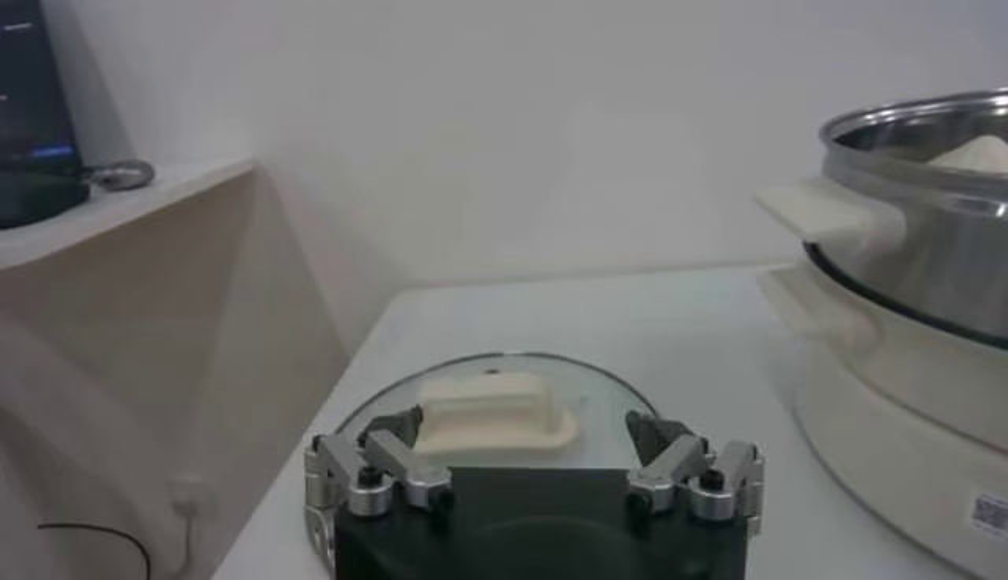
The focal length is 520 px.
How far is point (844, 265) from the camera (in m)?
0.292
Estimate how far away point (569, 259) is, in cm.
68.5
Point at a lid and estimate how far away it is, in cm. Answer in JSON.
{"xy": [523, 410], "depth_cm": 38.7}
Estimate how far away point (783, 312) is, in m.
0.300
